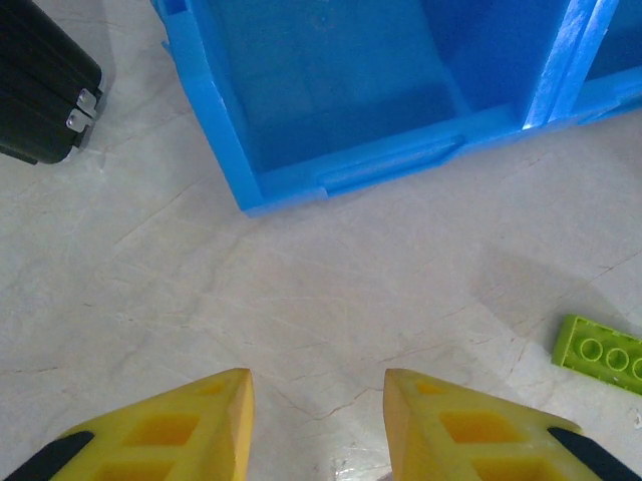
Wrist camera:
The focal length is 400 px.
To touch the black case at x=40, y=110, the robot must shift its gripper 134 mm left, 47 mm up and 130 mm forward.
